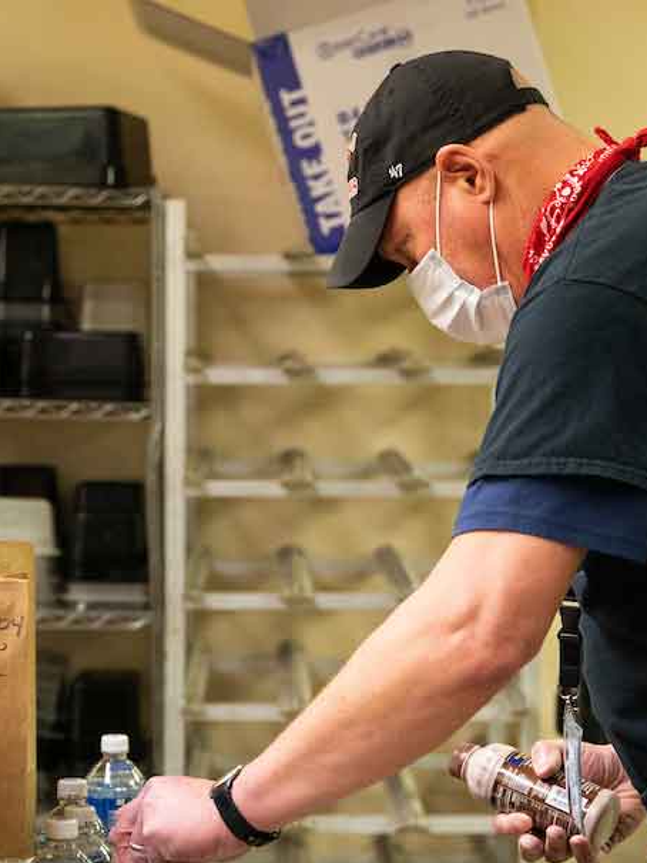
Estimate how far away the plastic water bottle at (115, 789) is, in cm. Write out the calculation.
Opposite edges: (129, 738), (99, 821)
Real size ≈ 11.1 cm
Apparent size = √((129 − 99)² + (821 − 738)²) = 88 px
Focal length ≈ 1680 px
Distance = focal length × real size ÷ apparent size = 1680 × 11.1 ÷ 88 = 211.9 cm
